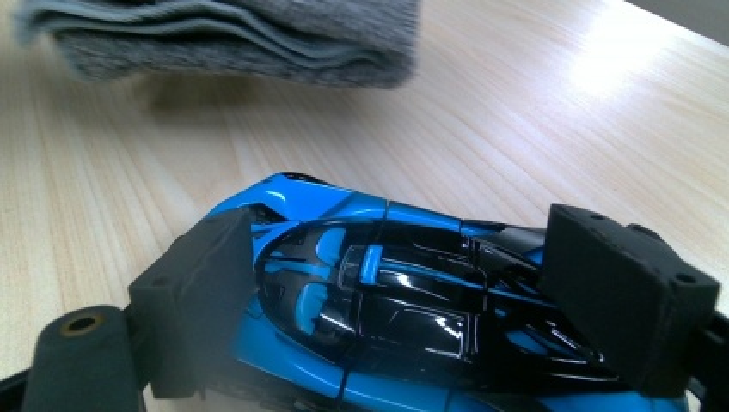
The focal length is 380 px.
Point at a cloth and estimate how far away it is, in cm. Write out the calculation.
Pixel: (232, 33)
Edge pixels: (55, 44), (415, 44)
Apparent size = 415 - 55 = 360 px
Real size: about 13.5 cm
Distance from the camera = focal length * real size / apparent size = 380 * 13.5 / 360 = 14.2 cm
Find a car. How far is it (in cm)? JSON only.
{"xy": [387, 290], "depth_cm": 9.4}
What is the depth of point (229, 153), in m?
0.165
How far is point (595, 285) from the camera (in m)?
0.071
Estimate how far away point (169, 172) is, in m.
0.156
